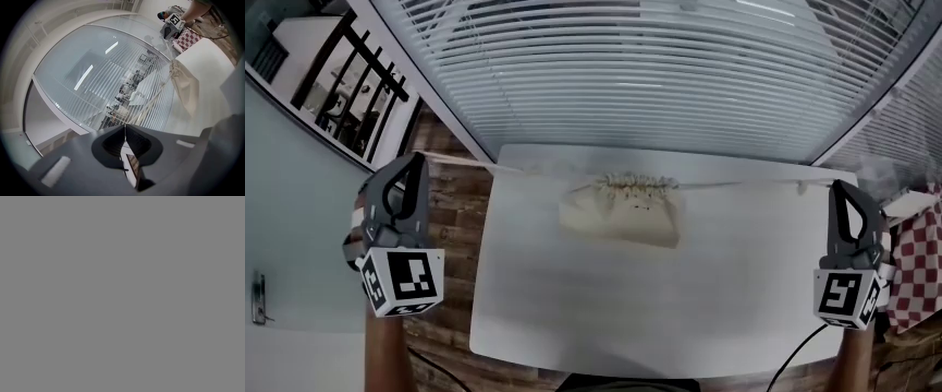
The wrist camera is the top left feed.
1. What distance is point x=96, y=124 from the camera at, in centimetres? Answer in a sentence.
From the lens, point x=96, y=124 is about 33.4 cm away.
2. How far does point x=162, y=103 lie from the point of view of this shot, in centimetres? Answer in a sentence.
Point x=162, y=103 lies at roughly 44.8 cm from the camera.
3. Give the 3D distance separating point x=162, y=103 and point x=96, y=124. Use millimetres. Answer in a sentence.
The distance of point x=162, y=103 from point x=96, y=124 is about 546 mm.
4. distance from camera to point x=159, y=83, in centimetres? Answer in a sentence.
The depth of point x=159, y=83 is 48.8 cm.
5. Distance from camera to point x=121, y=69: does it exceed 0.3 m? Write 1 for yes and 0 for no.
1
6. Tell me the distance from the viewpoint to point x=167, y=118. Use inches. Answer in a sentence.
The z-distance from the camera to point x=167, y=118 is 16.0 in.
